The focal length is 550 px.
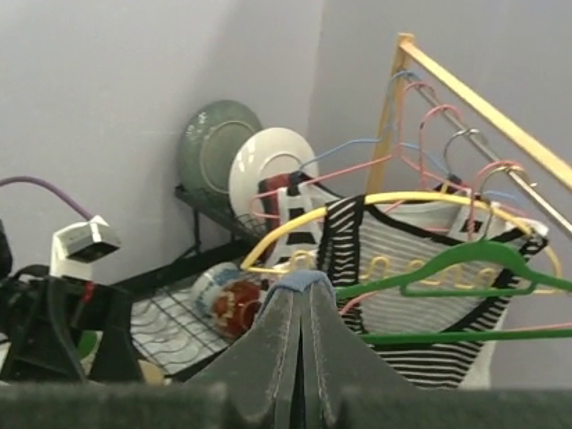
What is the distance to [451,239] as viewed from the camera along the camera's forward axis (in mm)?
641

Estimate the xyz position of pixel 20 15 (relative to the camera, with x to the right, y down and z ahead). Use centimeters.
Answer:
(-38.3, -28.7, 80.0)

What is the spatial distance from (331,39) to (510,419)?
3.697 feet

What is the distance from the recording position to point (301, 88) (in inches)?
45.21

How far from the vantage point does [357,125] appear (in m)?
1.09

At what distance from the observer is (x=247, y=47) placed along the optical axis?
103.6 cm

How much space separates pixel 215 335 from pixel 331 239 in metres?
0.50

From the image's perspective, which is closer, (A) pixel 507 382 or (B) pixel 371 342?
(B) pixel 371 342

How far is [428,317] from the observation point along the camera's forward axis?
700mm

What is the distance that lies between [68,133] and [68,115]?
0.104 feet

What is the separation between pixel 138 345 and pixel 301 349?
0.96 meters

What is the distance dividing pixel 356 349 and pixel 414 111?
0.92 meters

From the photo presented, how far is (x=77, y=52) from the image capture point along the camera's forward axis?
867mm

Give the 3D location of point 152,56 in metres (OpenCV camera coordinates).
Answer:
(-0.228, -0.269, 0.940)

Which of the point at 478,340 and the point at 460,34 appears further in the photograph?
the point at 460,34

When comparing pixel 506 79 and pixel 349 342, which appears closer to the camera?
pixel 349 342

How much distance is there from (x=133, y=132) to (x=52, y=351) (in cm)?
56.6

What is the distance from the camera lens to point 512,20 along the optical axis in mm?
778

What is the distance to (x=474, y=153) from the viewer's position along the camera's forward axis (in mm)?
862

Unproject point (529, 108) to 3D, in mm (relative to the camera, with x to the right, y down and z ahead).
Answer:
(358, -155, 785)

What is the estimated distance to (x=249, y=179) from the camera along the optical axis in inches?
37.61

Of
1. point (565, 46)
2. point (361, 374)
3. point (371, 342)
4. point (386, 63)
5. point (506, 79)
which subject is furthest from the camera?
point (386, 63)

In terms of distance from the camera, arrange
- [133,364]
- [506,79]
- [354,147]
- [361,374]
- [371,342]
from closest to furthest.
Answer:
[361,374], [133,364], [371,342], [506,79], [354,147]
